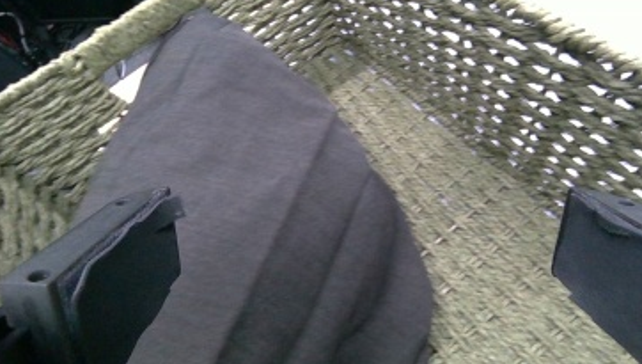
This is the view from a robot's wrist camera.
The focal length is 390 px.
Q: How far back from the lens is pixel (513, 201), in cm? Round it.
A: From the lens, pixel (513, 201) is about 23 cm away.
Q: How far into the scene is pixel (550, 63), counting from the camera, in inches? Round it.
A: Pixel (550, 63) is at a depth of 6 in.
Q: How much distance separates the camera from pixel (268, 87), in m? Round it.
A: In this image, the depth of pixel (268, 87) is roughly 0.21 m.
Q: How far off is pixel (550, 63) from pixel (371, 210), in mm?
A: Taking depth into account, pixel (371, 210) and pixel (550, 63) are 100 mm apart.
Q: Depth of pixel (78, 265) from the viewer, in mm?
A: From the viewpoint of this photo, pixel (78, 265) is 63 mm away.
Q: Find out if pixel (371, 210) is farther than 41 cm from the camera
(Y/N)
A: N.
